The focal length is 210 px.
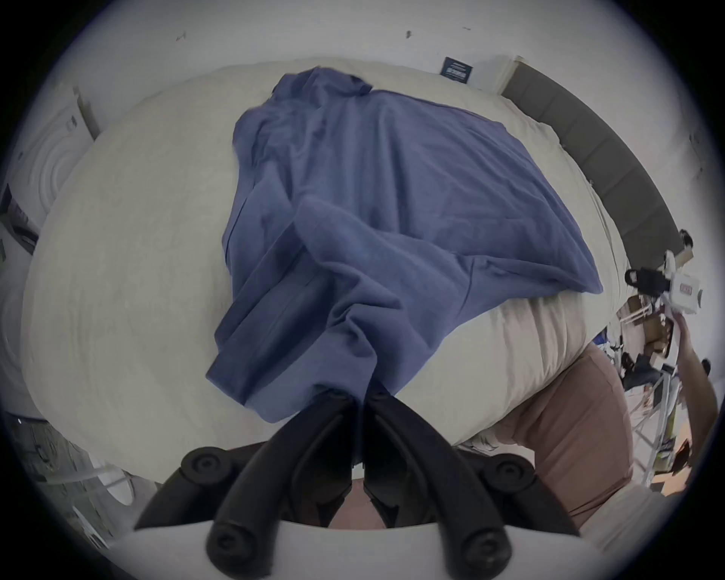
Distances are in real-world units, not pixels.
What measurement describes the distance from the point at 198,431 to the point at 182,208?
0.212m

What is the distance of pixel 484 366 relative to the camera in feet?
0.552

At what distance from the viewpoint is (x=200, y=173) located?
17.9 centimetres

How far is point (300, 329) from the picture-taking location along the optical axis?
0.132m

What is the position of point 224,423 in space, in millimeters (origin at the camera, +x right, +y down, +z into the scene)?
(-102, 97, 115)

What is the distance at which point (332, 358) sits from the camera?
0.106 meters

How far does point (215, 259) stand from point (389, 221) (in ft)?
0.516

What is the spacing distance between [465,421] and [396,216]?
19.7cm

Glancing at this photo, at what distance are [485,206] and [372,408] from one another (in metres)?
0.273

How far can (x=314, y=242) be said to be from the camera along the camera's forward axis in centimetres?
13.4

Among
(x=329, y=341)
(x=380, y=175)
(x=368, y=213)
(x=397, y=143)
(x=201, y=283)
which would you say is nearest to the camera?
(x=329, y=341)

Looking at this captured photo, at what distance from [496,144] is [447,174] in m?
0.250

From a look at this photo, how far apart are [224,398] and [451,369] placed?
0.588 feet

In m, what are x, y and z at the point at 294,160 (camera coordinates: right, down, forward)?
(-0.075, -0.144, 0.200)

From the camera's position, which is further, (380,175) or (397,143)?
(397,143)

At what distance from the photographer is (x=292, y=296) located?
13.6 cm

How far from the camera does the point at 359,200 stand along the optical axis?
193 mm

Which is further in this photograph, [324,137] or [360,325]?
[324,137]

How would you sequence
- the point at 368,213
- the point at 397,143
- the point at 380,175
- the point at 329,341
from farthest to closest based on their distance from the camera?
1. the point at 397,143
2. the point at 380,175
3. the point at 368,213
4. the point at 329,341

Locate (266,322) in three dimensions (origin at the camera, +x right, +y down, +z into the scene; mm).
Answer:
(-63, 20, 129)

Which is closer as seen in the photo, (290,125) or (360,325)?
(360,325)

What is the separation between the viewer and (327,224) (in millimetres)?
132

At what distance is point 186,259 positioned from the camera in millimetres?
147
